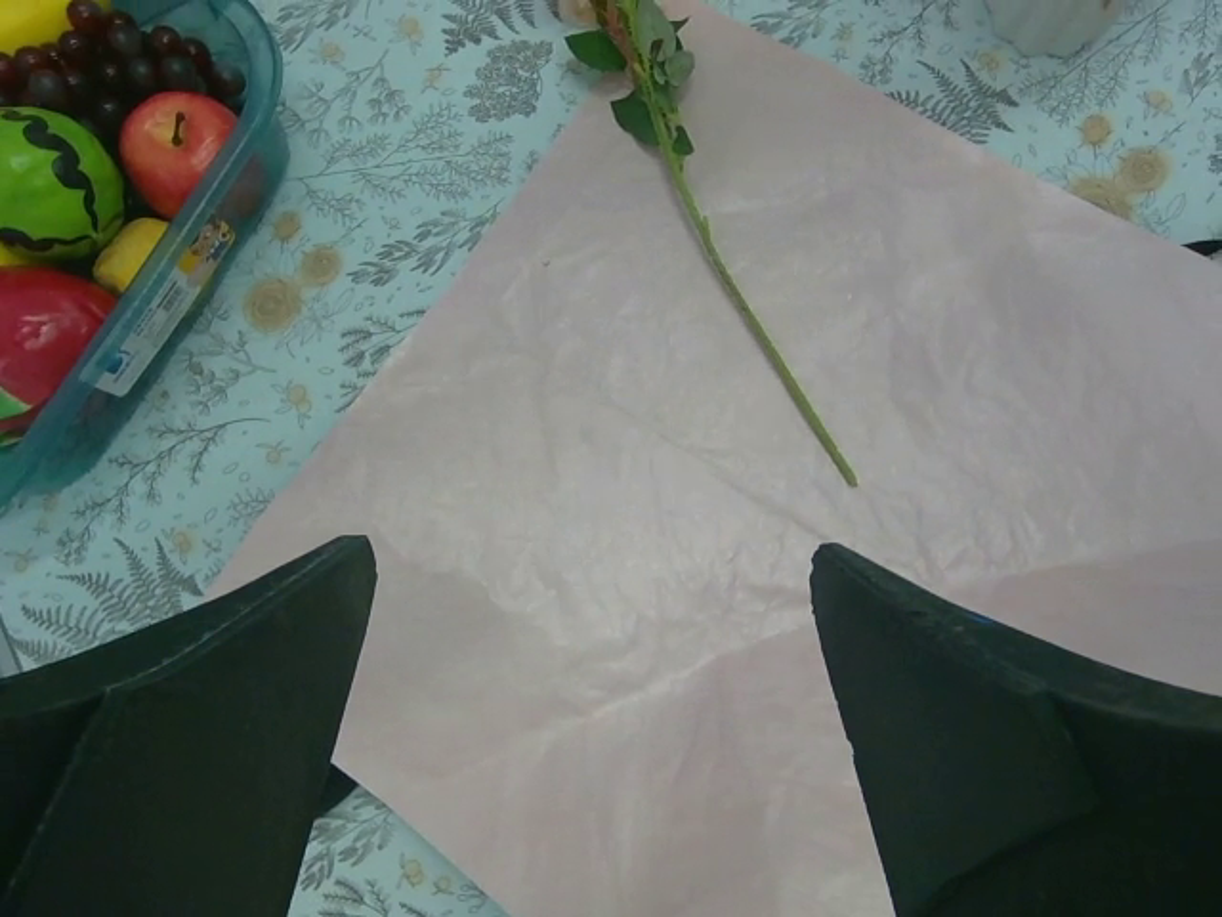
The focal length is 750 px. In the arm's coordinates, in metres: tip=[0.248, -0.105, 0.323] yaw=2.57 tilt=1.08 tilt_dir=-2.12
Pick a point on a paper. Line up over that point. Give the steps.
Paper: at (587, 482)
Spot straight below the gripper: (613, 596)
Gap right in the image ≈ -0.016 m
Gap up in the image ≈ 0.068 m
Image right, in the arm's axes = (cos(yaw), sin(yaw)) = (cos(2.57), sin(2.57)) = (-0.841, 0.541)
Image up, in the arm's axes = (-sin(yaw), cos(yaw)) = (-0.541, -0.841)
Move = gap right × image right + gap up × image up = -0.016 × (-0.841, 0.541) + 0.068 × (-0.541, -0.841) = (-0.023, -0.066) m
New position = tip + move = (0.248, -0.105) + (-0.023, -0.066) = (0.225, -0.171) m
Distance to move = √((-0.023)² + (-0.066)²) = 0.070 m
Lined up before moving (within 0.02 m)? 0.070 ≥ 0.02, so no
